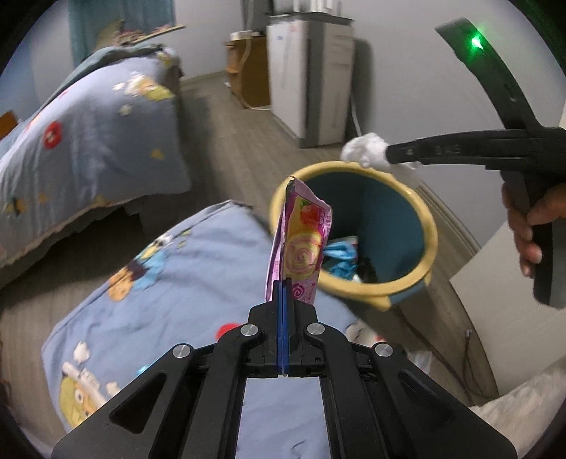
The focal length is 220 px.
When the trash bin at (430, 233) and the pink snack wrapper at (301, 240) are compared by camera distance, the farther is the trash bin.
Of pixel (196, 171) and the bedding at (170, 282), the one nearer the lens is the bedding at (170, 282).
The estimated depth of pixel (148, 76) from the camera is 14.2 inches.
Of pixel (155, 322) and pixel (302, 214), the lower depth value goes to pixel (302, 214).
